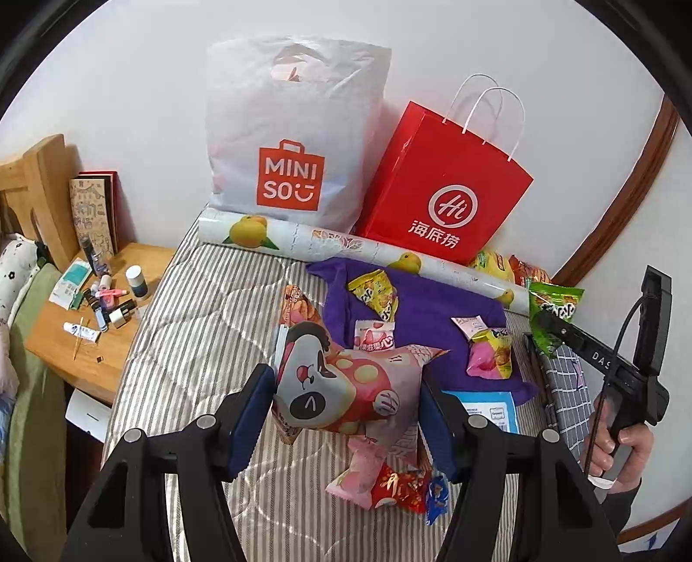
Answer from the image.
- distance from camera to the spot at (319, 450) (metres): 0.245
- Euclidean distance the spot at (440, 336) to the spot at (420, 211) (metres): 0.204
- depth to the spot at (270, 118) (metres): 0.272
- line length the spot at (424, 390) to the spot at (270, 118) (metres): 0.321
- the spot at (507, 153) depth from viewpoint (metres): 0.430
